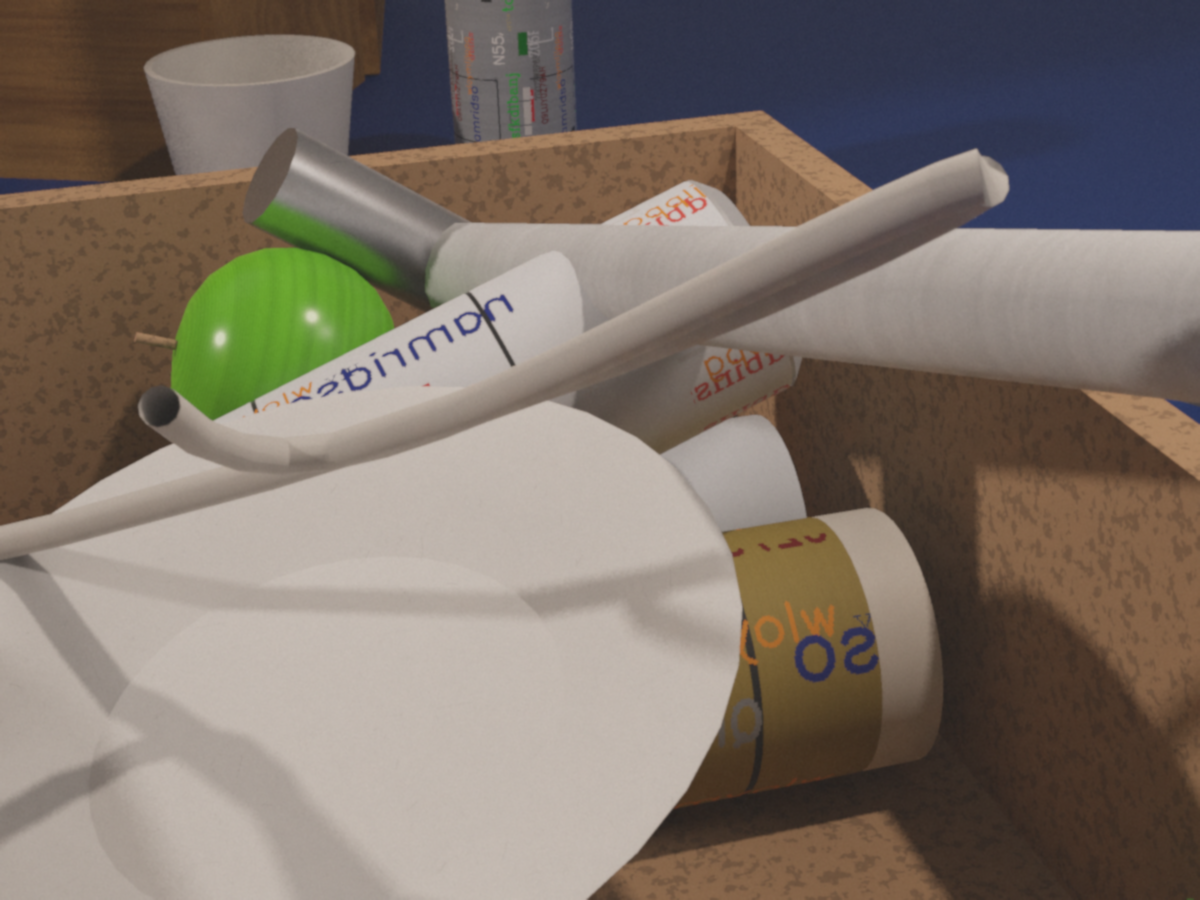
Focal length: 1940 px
spatial distance the plate seen at 368,672 to the hammer seen at 882,316 (centimetres) ... 12.3
spatial distance the point at 714,767 to the point at 552,323 (centimetres) ... 10.7
spatial distance the point at 492,90 to the point at 897,308 (centimetres) ... 50.9
spatial distance the point at 537,398 to the point at 830,748 (centimetres) ... 16.6
camera range to the hammer seen at 882,316 (centimetres) ... 32.8
camera depth of the plate seen at 368,672 (centimetres) ... 37.5
more remote of the point at 552,323 and the point at 537,398 ... point at 552,323
